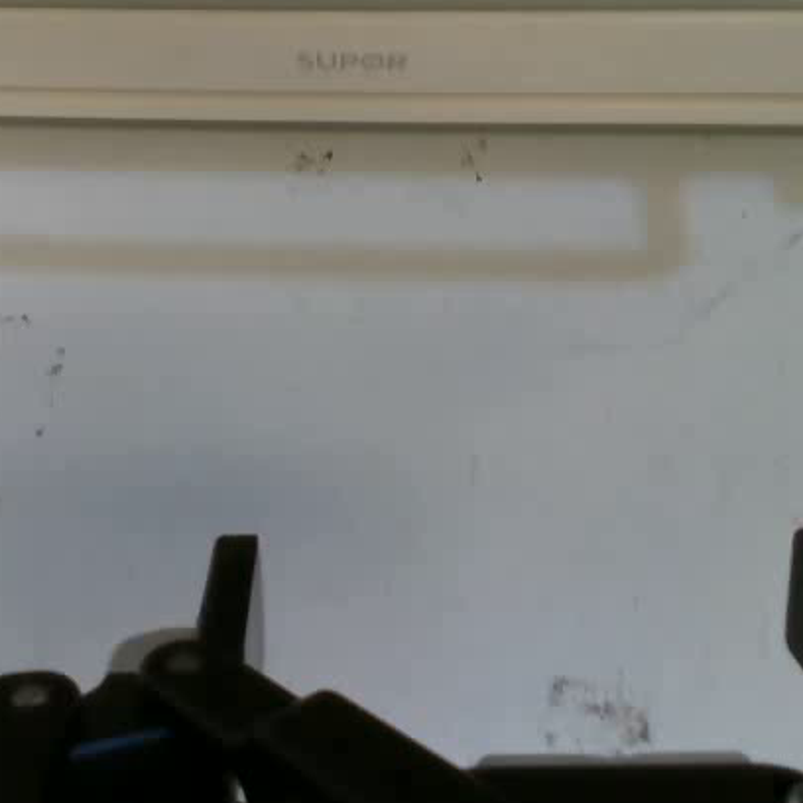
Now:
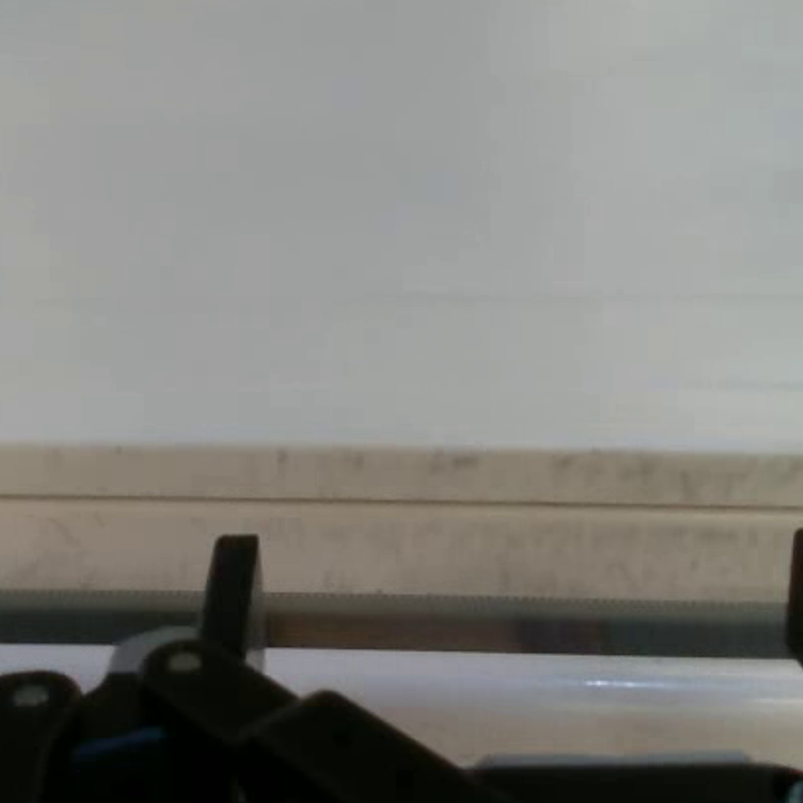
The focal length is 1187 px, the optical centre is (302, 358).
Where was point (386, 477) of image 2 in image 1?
out of view
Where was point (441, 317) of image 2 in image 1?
out of view
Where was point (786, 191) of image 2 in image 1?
out of view
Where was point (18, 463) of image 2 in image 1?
out of view
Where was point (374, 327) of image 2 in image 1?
out of view
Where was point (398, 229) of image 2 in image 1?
out of view
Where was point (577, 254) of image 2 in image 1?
out of view
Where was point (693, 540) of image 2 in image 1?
out of view
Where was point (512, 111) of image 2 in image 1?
out of view
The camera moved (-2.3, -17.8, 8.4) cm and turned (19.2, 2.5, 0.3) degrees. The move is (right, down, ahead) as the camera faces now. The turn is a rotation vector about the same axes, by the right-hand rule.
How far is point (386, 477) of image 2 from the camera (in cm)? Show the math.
Match in image 1: out of view, so can't triangulate
Depth by eye ≈ 26.8 cm
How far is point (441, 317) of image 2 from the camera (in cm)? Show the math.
Match in image 1: out of view, so can't triangulate
Depth by eye ≈ 29.8 cm
